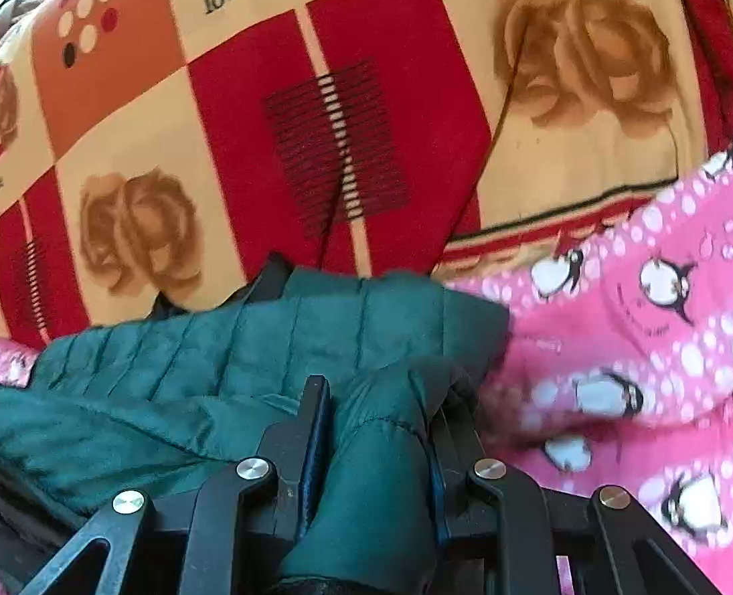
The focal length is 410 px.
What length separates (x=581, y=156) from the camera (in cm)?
30.8

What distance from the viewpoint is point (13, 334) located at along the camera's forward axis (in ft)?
1.687

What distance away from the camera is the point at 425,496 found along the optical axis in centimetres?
8.3

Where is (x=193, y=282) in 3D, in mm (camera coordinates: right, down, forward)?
(-182, -15, 410)

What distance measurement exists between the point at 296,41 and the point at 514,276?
0.937 ft

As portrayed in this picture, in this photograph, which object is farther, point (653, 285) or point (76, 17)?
point (76, 17)

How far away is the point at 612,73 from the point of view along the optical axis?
11.20 inches

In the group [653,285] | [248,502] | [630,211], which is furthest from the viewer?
[630,211]

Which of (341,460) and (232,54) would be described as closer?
(341,460)

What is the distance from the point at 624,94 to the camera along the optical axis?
0.935 ft

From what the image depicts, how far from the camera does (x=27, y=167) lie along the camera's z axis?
1.434 feet

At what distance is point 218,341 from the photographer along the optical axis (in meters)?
0.289

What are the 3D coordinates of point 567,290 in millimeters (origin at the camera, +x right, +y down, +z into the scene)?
(157, -5, 298)

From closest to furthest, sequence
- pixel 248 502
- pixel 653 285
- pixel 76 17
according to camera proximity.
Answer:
pixel 248 502, pixel 653 285, pixel 76 17

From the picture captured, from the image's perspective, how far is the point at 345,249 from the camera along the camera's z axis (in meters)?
0.368

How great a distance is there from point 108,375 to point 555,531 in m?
0.333

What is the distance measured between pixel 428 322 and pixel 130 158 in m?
0.368

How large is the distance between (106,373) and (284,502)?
294mm

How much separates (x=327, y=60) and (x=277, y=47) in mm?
52

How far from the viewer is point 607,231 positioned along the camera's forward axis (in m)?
0.291

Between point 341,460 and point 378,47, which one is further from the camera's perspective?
point 378,47

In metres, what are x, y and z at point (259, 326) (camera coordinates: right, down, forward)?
(-0.077, 0.021, 0.291)

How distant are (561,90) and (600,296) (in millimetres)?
185
